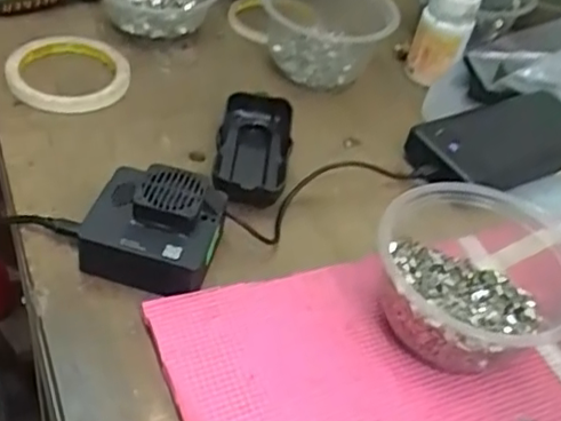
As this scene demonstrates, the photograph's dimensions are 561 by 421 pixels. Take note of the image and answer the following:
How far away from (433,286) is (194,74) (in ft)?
0.91

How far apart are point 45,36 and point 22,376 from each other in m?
0.69

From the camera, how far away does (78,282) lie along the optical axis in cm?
42.4

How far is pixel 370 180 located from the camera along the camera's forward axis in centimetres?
51.6

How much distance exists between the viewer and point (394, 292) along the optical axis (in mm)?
394

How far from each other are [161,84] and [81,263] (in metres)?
0.21

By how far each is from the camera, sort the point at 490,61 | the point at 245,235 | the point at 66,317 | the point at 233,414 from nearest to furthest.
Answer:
the point at 233,414 → the point at 66,317 → the point at 245,235 → the point at 490,61

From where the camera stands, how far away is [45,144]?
51.5 centimetres

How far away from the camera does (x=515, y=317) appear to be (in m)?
0.42

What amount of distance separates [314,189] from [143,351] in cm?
18.0

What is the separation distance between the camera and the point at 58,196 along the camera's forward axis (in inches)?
19.02

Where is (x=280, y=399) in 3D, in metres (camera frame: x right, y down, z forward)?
(0.000, 0.103, 0.380)

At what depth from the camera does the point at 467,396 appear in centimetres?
40.3

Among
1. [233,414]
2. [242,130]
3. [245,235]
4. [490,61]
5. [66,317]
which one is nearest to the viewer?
[233,414]

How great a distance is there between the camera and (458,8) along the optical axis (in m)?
0.60

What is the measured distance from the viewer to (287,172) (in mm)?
509

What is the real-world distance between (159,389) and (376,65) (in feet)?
1.25

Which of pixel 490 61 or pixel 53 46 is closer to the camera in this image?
pixel 53 46

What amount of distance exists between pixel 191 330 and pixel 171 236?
0.193 ft

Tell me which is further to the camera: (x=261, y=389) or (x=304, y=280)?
(x=304, y=280)

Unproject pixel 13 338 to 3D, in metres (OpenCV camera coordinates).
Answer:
(-0.437, 0.208, 1.109)

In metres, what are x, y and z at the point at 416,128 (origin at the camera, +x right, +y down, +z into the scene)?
(0.102, -0.061, 0.547)

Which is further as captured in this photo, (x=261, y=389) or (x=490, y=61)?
(x=490, y=61)
